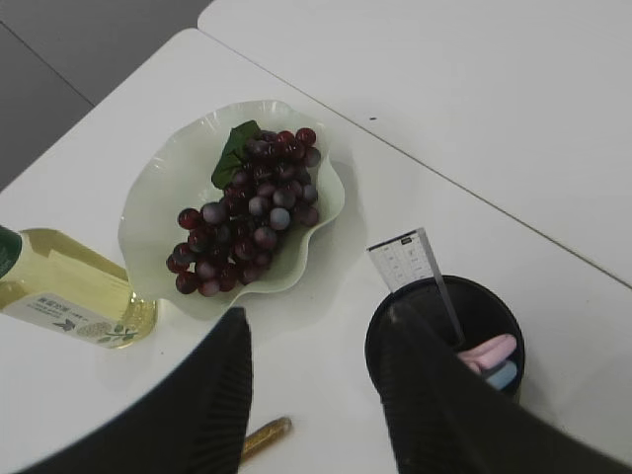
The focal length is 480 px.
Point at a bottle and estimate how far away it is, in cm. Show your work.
Location: (69, 290)
Opposite edges: (59, 331), (87, 247)
Span in pixels = √((87 - 59)² + (331 - 247)²) = 89 px
Real span ≈ 7.2 cm
Distance from the camera = focal length × real span / span in pixels = 480 × 7.2 / 89 = 38.8 cm
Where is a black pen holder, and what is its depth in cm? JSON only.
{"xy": [499, 301], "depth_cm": 26.6}
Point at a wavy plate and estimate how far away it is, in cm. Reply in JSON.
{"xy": [159, 189], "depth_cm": 48.5}
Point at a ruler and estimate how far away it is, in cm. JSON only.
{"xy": [410, 259], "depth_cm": 25.7}
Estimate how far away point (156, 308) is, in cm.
46.6
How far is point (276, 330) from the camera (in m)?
0.414
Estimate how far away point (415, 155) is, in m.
0.452
